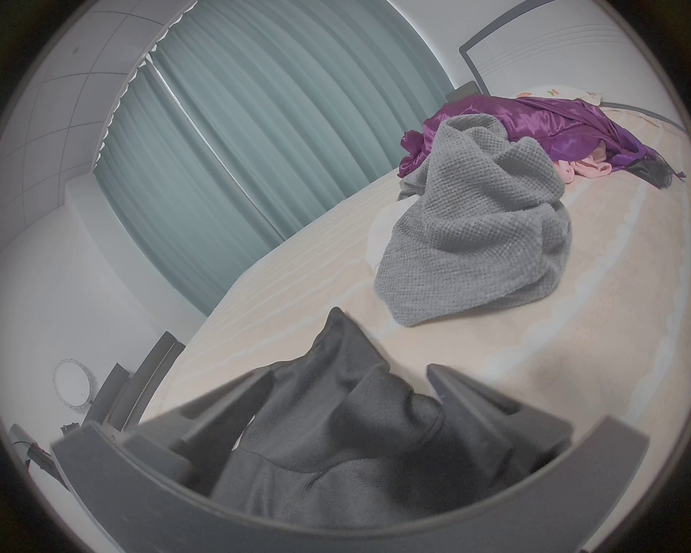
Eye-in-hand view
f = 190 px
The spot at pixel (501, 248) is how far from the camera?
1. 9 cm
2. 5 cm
1
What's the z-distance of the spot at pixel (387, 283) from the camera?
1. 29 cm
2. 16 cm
2
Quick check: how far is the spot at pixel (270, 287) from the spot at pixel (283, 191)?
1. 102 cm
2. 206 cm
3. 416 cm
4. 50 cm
1
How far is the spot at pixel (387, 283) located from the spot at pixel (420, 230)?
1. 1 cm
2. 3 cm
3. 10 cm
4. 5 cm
4
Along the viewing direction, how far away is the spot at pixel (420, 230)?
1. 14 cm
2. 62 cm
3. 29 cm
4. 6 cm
1
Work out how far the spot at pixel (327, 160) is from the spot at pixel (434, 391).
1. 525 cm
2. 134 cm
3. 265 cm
2
